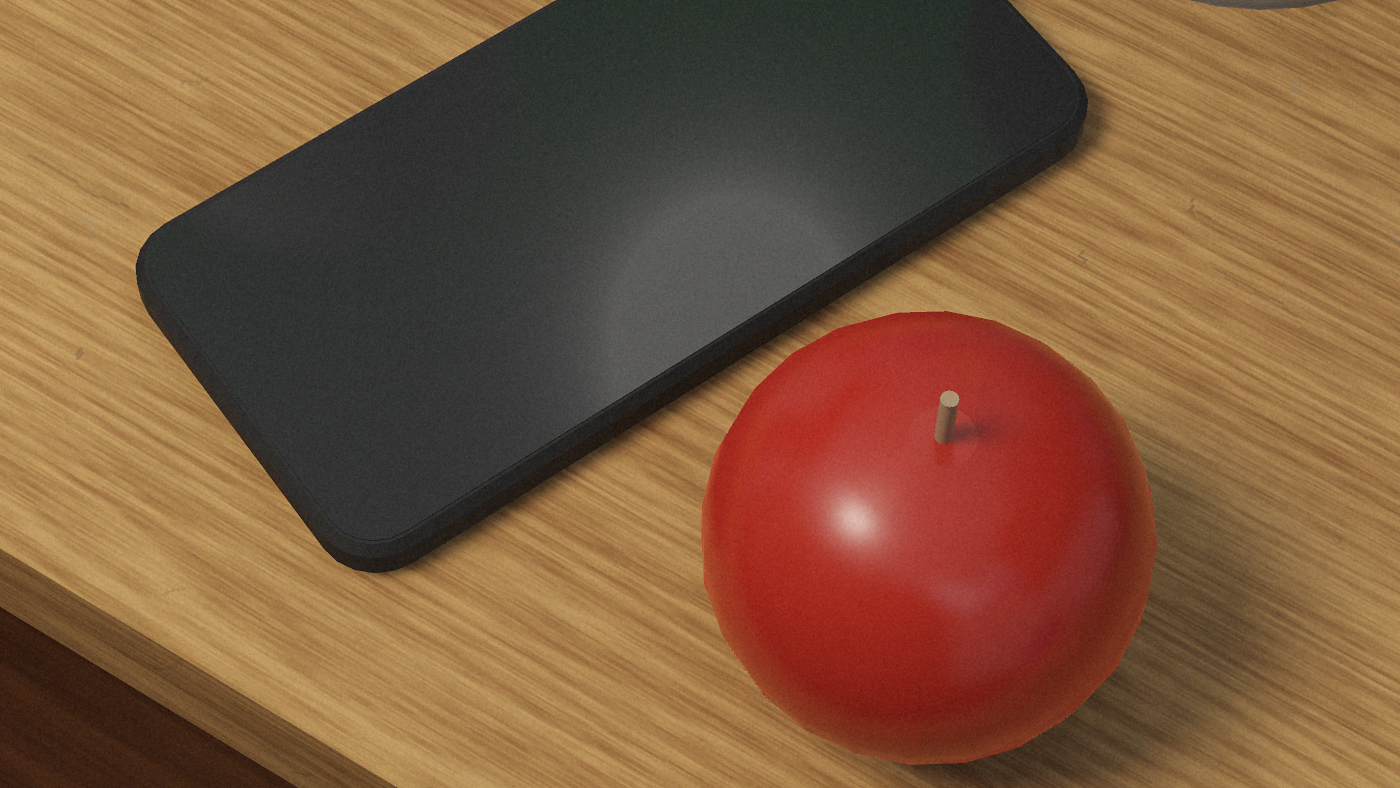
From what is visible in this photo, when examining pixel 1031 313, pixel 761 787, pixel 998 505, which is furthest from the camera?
pixel 1031 313

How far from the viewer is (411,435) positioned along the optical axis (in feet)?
1.66

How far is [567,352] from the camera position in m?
0.51

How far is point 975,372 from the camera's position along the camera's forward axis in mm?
457

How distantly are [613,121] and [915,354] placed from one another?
95mm

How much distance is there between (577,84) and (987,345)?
105 mm

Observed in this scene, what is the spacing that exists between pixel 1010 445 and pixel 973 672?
0.03 meters

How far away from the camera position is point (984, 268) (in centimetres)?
53.3

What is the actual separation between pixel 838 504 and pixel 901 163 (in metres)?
0.10

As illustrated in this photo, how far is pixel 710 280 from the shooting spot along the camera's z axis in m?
0.52

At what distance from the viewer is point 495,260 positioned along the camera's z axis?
522mm

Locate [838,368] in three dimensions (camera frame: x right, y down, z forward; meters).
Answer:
(0.019, -0.003, 0.461)

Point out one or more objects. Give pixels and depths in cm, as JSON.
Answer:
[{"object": "phone", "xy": [581, 237], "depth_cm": 52.5}]

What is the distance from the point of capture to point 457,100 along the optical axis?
0.54 m

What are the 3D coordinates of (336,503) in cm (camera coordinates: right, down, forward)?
(-5.4, 1.6, 50.1)

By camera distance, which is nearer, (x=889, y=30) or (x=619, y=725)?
(x=619, y=725)

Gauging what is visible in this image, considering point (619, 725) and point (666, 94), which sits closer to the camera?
point (619, 725)

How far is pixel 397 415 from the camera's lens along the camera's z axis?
0.51m
